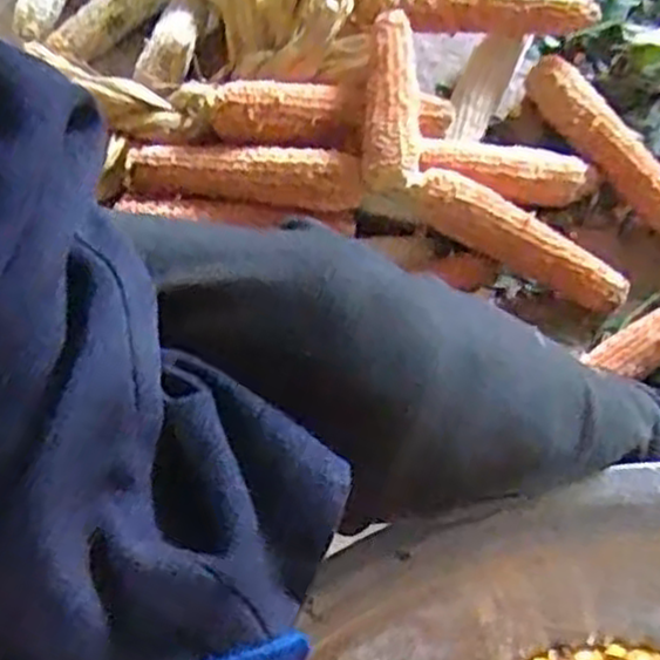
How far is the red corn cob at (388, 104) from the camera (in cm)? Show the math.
Endpoints: (391, 9), (391, 197)
Actual size ~ 13.3 cm
Size in the image = 197 - 9 = 188 px
Focal length ~ 900 px
Distance from the camera = focal length * actual size / size in the image = 900 * 13.3 / 188 = 63.7 cm
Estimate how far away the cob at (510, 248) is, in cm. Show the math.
Endpoints: (405, 186), (624, 302)
Actual size ~ 18.1 cm
Size in the image = sqrt((624 - 405)**2 + (302 - 186)**2) = 248 px
Distance from the camera = focal length * actual size / size in the image = 900 * 18.1 / 248 = 65.7 cm
